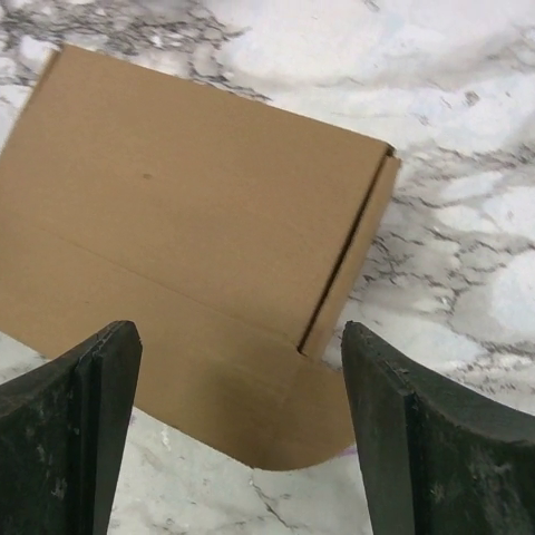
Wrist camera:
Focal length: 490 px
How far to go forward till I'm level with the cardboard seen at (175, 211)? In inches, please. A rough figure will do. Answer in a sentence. The approach depth from the fingertips to the cardboard is about 3 inches.
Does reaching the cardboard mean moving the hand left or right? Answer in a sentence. Aligning the TCP with the cardboard requires a shift to the left.
